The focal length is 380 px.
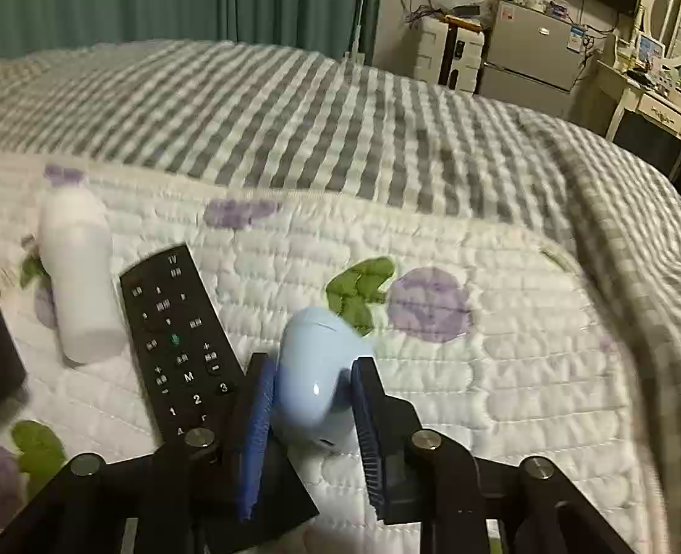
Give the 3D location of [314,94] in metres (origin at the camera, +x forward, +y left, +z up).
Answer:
(0.290, 0.019, 0.151)

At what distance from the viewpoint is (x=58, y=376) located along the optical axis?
0.448 feet

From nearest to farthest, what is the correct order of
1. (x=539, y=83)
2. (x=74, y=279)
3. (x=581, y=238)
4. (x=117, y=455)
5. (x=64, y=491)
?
(x=64, y=491) → (x=117, y=455) → (x=74, y=279) → (x=581, y=238) → (x=539, y=83)

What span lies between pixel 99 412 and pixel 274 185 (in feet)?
0.512

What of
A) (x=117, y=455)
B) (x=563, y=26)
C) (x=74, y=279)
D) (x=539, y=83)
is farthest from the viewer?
(x=539, y=83)

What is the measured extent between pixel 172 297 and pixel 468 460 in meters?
0.140

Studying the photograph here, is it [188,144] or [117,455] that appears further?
[188,144]

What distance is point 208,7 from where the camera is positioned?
158.9 cm

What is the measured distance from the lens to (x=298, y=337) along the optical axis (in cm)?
12.9

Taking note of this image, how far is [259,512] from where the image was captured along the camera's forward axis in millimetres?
108

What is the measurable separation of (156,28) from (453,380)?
184.1 cm

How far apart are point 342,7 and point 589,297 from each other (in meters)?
2.017

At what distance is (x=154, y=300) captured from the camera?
161 millimetres

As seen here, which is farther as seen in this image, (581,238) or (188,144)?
(188,144)

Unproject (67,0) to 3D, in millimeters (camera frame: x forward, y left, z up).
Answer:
(793, 926, 957)

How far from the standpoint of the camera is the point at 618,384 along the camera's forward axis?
0.125m

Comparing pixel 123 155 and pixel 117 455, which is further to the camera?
pixel 123 155

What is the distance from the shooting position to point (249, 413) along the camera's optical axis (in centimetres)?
8.6

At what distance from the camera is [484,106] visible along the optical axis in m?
0.340

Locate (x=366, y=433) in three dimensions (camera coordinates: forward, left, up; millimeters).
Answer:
(88, -7, -38)

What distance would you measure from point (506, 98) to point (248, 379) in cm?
163.1

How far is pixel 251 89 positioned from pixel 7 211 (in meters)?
0.217

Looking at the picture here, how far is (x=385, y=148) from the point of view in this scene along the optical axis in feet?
0.815
